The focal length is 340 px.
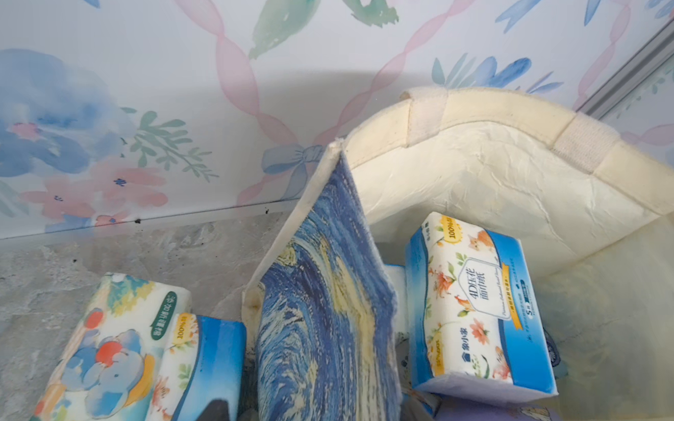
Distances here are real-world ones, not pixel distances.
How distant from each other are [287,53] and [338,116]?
0.369 feet

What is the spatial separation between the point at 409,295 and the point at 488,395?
3.62 inches

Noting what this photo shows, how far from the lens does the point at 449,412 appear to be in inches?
11.22

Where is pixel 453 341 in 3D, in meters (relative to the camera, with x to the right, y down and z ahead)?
(0.084, 0.089, 0.252)

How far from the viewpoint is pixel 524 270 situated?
0.312 metres

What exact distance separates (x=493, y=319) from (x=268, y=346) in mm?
182

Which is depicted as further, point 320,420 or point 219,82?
point 219,82

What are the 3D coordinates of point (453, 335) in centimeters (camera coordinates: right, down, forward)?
(8.5, 8.6, 25.5)

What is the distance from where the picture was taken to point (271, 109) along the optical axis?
391 mm

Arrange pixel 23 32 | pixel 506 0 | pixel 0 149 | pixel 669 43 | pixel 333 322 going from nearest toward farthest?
pixel 333 322
pixel 23 32
pixel 0 149
pixel 506 0
pixel 669 43

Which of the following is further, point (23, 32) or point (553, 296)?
point (553, 296)

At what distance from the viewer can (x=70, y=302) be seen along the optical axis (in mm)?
356

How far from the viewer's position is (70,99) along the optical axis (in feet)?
0.966

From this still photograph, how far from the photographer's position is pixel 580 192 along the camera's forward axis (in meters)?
0.309

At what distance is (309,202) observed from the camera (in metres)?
0.212

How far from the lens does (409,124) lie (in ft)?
0.735

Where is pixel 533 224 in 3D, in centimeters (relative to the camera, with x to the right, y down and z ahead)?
(19.2, 1.4, 35.1)

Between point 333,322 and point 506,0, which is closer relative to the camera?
point 333,322

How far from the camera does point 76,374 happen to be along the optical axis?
0.279 meters

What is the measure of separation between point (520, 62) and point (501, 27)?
3.27 inches

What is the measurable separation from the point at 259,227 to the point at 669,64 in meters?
0.660

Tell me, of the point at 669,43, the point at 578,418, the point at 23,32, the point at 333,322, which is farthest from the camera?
the point at 669,43

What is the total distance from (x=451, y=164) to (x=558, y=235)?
13.6 cm
